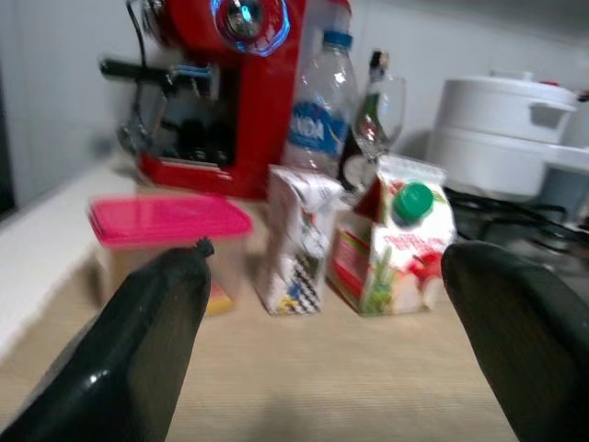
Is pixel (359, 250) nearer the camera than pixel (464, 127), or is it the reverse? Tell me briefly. Pixel (359, 250), it seems.
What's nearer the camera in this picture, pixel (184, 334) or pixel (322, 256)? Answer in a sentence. It looks like pixel (184, 334) is nearer.
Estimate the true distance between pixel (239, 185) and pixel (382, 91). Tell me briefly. Just about 31.1 cm.
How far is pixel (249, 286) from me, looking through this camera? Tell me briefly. Around 29.4 cm.
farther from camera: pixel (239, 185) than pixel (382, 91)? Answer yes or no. no
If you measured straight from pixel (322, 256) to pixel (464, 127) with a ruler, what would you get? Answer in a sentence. They're about 43.4 cm apart.
